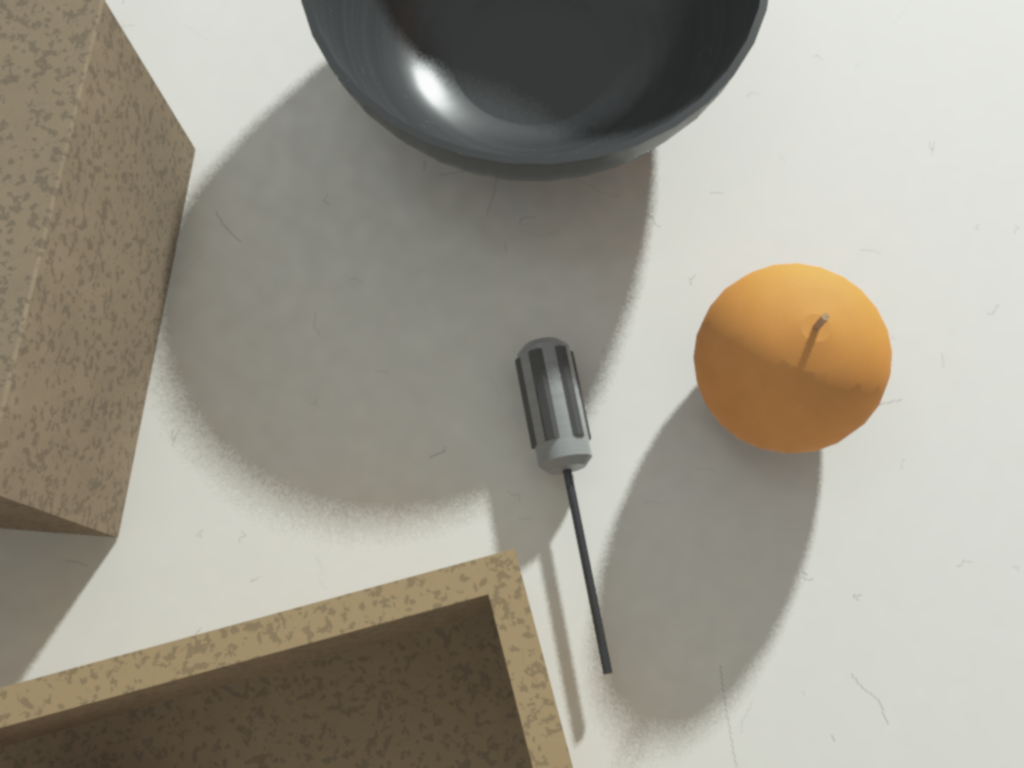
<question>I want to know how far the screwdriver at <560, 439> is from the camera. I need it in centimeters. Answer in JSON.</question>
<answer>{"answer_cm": 34.4}</answer>
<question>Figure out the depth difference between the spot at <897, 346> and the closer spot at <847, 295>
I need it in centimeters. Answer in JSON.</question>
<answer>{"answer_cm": 5.6}</answer>
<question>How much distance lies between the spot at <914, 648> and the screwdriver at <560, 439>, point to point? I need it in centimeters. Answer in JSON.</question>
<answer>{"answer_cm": 14.8}</answer>
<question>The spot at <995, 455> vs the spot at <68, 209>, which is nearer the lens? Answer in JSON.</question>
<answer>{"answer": "spot at <68, 209>"}</answer>
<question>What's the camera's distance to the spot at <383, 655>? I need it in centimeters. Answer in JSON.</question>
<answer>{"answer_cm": 33.9}</answer>
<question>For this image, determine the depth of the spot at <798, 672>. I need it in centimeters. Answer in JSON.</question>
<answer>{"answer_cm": 34.0}</answer>
